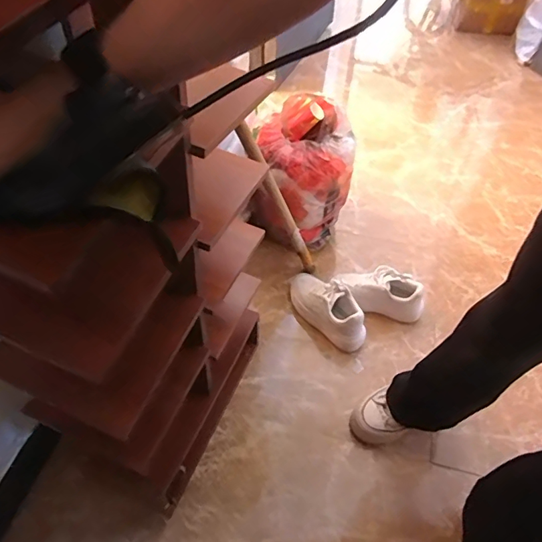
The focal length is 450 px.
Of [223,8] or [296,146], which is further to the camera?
[296,146]

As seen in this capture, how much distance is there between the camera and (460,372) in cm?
57.0

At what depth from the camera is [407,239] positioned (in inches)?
50.54

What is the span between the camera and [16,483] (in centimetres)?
77.9

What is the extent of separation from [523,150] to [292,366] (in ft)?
4.010

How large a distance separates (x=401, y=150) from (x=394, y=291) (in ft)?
2.779

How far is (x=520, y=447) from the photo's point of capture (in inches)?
35.59

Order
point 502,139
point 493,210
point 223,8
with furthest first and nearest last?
point 502,139
point 493,210
point 223,8

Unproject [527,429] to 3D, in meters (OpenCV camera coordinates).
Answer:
(0.538, 0.332, 0.936)

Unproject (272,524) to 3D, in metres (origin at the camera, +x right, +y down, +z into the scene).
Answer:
(0.003, 0.458, 0.805)

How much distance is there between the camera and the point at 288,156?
1.044m

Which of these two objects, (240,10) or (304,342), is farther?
(304,342)

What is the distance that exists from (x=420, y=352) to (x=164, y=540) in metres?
0.652

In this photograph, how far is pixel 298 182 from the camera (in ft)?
3.407

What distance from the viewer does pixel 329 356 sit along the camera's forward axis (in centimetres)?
102.7

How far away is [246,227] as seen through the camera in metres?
0.743

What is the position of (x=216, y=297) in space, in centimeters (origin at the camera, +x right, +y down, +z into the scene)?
(-7.9, 3.8, 64.9)

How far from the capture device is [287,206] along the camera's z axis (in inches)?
42.06

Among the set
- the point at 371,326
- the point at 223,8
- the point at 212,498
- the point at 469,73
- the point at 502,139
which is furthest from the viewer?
the point at 469,73

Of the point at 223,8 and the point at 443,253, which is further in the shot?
the point at 443,253

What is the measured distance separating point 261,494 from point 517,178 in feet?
4.227

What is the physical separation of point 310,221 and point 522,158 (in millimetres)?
920

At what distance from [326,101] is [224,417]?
2.557 feet
